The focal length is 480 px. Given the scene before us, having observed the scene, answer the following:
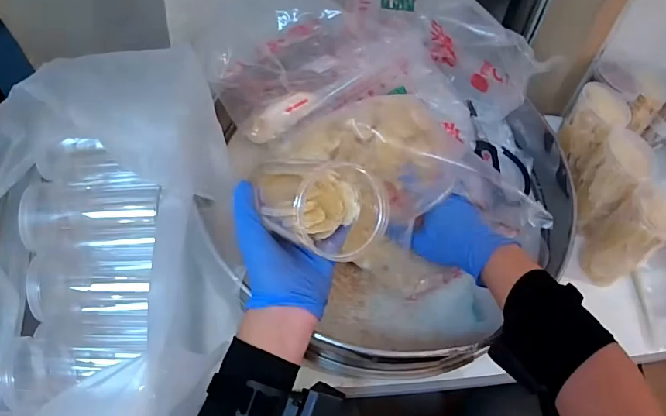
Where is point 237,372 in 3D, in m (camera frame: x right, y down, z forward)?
(-0.080, 0.134, 0.371)

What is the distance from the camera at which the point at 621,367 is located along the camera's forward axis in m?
0.297

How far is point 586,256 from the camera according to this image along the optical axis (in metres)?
0.550

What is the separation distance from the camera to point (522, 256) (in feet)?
1.437

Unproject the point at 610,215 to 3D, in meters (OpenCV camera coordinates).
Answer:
(0.346, -0.004, 0.524)

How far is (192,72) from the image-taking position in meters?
0.446

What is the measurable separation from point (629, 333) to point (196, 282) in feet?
1.742

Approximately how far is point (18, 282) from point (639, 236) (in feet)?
2.225

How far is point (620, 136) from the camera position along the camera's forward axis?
497 mm

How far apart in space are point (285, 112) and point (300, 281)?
0.925ft

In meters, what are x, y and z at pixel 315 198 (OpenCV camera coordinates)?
(-0.016, -0.008, 0.427)

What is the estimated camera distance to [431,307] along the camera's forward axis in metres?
0.516

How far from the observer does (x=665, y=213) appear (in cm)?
45.3

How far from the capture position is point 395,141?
54.9 cm

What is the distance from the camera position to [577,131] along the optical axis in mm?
552
